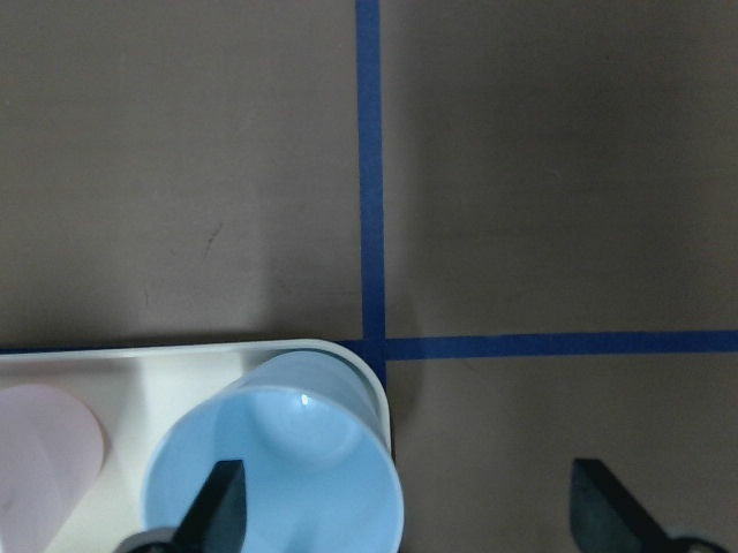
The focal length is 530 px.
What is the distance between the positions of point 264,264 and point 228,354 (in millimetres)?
43

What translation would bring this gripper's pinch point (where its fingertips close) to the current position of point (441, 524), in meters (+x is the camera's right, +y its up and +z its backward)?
(0.019, -0.056, -0.087)

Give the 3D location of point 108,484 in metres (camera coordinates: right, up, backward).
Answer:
(-0.119, -0.094, -0.242)

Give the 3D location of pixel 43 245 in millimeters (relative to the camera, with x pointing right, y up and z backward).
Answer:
(-142, 14, -231)

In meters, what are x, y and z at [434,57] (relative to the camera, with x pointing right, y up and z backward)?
(0.026, 0.092, -0.221)

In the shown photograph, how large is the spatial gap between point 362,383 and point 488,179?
0.336 feet

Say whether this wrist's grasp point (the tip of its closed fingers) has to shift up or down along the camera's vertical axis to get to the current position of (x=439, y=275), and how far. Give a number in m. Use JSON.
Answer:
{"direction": "up", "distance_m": 0.059}

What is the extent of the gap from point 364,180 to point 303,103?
0.134 feet

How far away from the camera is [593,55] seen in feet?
0.725

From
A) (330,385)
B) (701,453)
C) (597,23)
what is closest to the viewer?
(330,385)

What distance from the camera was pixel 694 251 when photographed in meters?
0.231

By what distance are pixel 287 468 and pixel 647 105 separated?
0.714 ft

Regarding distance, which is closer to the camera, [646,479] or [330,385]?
[330,385]

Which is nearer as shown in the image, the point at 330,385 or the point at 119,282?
the point at 330,385

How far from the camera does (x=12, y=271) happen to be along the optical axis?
23.2 cm

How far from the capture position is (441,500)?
0.245m

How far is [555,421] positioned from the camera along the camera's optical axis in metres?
0.240

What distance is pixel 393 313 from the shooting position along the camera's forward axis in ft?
0.769

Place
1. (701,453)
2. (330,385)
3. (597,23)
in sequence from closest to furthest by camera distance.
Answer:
(330,385) → (597,23) → (701,453)

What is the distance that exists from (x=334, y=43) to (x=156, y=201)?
0.100 meters

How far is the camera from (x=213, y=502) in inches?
4.76

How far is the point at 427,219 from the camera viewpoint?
22.9 centimetres

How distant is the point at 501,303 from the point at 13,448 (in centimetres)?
19.1

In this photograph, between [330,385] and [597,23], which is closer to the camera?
[330,385]

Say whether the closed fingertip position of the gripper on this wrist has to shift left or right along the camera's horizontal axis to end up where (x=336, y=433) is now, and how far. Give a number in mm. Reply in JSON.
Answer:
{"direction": "left", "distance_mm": 28}

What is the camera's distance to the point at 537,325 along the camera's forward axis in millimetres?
235

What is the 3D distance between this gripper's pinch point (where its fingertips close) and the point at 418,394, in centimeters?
7.9
